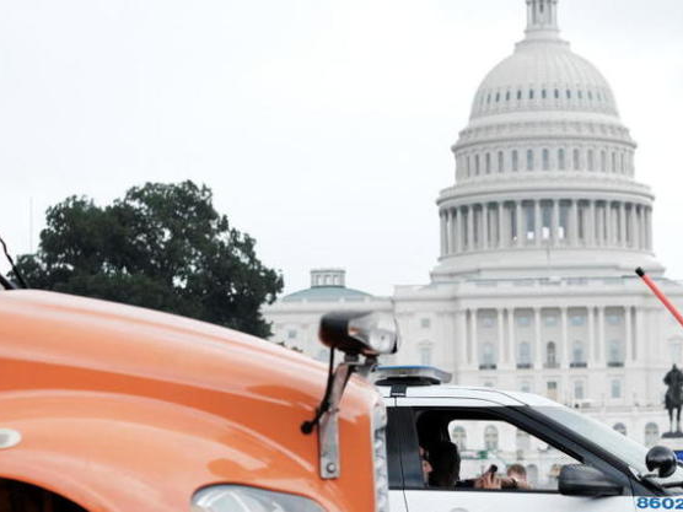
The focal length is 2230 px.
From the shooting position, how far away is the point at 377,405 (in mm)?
5575

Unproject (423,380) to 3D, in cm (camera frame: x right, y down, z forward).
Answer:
(42, 64, 1156)

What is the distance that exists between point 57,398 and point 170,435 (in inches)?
10.1

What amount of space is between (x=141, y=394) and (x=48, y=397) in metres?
0.22

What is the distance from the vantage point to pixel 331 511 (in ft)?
16.6

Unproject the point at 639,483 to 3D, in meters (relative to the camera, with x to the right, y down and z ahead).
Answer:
(1.43, 1.09, 10.69)

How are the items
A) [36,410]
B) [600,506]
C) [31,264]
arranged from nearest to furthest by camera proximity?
[36,410] < [600,506] < [31,264]

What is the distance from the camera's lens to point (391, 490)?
10.9m

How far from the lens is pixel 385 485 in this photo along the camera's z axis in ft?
17.8

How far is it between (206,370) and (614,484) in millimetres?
5772

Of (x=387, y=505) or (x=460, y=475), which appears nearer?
(x=387, y=505)

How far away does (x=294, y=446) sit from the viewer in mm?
5113

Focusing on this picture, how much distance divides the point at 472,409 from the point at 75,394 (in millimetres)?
6302

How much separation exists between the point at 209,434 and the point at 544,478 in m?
7.18

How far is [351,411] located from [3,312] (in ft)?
2.83

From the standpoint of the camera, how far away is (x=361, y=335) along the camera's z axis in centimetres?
510

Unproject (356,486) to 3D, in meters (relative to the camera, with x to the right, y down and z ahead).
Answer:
(0.04, 0.54, 5.24)

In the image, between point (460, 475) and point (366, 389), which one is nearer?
point (366, 389)

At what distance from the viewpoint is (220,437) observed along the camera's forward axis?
16.3 feet

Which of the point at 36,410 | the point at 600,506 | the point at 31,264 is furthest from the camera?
the point at 31,264

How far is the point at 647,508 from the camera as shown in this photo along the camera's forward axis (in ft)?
34.8

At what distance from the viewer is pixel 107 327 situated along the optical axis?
5.18m

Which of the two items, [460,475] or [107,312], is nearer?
[107,312]
